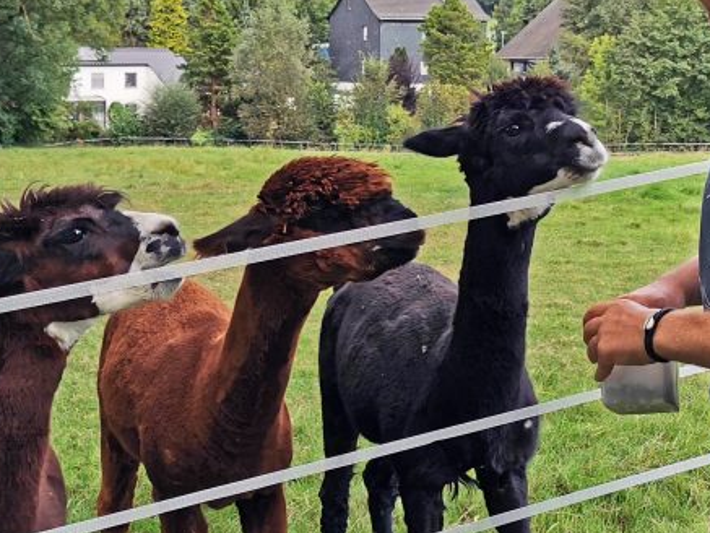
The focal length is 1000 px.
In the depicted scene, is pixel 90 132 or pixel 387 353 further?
pixel 90 132

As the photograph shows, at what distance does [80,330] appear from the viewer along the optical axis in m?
2.28

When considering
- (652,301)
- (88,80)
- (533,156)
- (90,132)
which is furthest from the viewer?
(88,80)

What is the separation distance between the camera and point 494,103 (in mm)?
2959

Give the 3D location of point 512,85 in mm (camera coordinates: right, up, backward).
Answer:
(454, 534, -2983)

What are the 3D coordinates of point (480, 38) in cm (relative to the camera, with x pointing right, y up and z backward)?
(615, 1149, -5083)

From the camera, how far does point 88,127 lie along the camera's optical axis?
130 feet

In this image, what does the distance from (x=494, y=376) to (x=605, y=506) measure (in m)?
2.30

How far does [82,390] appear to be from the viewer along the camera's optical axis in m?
7.13

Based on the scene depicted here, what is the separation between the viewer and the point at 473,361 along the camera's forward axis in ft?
10.1

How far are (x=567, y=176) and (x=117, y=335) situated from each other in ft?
6.30

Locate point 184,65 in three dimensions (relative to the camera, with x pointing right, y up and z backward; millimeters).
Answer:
(-8499, 9939, -48606)

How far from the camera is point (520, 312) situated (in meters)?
3.03

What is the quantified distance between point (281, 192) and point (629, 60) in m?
32.4

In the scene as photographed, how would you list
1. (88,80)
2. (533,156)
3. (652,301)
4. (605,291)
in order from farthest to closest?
(88,80)
(605,291)
(533,156)
(652,301)

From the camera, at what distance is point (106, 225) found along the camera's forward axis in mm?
2400

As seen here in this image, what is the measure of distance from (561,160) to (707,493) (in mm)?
3102

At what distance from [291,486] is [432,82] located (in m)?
39.4

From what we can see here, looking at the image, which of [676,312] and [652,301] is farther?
[652,301]

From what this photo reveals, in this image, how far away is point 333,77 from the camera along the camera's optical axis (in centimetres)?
4462

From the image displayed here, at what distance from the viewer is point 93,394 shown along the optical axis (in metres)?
7.06

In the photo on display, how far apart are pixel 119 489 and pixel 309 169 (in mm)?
1913

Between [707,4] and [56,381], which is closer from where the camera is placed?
[707,4]
